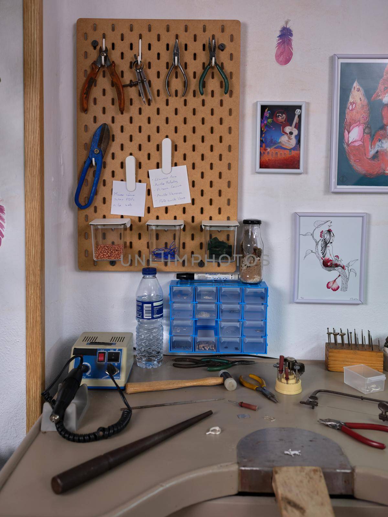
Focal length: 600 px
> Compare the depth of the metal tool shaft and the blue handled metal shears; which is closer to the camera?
the metal tool shaft
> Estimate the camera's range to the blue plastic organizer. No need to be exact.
1.3 m
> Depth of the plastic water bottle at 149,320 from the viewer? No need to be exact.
1.3 m
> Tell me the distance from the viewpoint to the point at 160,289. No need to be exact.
1.3 m
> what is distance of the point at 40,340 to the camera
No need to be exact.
1.2 m
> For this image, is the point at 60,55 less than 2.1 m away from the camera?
yes
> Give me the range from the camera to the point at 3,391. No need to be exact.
1.2 m
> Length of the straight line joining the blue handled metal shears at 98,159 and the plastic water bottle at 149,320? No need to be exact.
0.4 m
